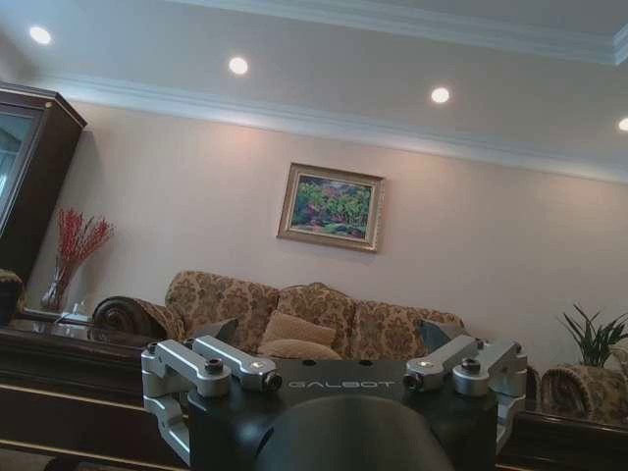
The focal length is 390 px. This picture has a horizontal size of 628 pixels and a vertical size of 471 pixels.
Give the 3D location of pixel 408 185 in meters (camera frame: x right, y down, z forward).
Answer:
(0.816, -0.428, 3.158)

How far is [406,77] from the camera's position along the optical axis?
8.917 feet

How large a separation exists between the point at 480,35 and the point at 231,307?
232.2 cm

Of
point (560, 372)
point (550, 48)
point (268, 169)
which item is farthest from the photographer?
point (268, 169)

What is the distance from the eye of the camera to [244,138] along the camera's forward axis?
323.9 cm

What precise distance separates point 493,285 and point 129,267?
2774 mm

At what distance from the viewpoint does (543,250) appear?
3.02 meters

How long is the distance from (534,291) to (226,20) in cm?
294.4

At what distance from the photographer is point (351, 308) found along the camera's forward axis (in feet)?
8.58

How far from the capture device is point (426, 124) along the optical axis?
10.502ft

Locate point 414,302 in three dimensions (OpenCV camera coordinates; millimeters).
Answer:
(789, 487, 2880)

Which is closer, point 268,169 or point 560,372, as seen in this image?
point 560,372

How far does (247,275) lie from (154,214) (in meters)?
0.90

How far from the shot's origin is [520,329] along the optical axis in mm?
2836

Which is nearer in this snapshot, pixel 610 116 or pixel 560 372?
pixel 560 372

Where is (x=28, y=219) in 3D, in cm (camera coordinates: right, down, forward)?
(-202.6, -13.4, 274.7)

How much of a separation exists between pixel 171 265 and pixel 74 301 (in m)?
0.72

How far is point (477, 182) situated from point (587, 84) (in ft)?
3.18

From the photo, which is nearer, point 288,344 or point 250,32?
point 288,344

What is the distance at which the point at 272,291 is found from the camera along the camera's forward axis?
8.605 feet

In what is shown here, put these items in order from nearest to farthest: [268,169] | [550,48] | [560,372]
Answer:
[560,372]
[550,48]
[268,169]

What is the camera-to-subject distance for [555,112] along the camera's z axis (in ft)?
9.23

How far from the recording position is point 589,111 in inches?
108.21
